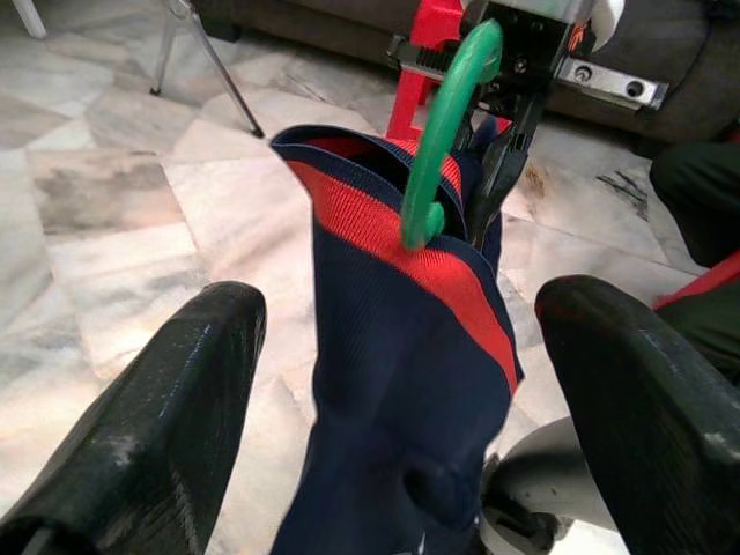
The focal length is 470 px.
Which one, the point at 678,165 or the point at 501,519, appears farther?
the point at 678,165

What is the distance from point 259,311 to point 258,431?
888 mm

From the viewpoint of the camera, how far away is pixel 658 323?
0.076 metres

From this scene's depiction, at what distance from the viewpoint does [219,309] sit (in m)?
0.080

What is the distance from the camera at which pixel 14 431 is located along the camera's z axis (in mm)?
851

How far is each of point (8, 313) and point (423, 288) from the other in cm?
115.5

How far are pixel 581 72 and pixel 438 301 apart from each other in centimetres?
14.0

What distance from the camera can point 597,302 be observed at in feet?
0.272

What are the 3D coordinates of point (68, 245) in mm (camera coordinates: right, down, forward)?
(-725, -74, 1096)

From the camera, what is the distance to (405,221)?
0.123 m

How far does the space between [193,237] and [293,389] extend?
0.464m

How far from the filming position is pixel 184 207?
3.934 feet

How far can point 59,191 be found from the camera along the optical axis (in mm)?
1196

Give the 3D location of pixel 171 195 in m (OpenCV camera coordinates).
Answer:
(-0.535, -0.212, 1.220)

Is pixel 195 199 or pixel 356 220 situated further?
pixel 195 199

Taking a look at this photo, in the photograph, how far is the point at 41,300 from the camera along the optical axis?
1007 millimetres

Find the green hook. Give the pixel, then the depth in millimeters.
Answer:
(445,128), 103 millimeters

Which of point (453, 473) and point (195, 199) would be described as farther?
point (195, 199)
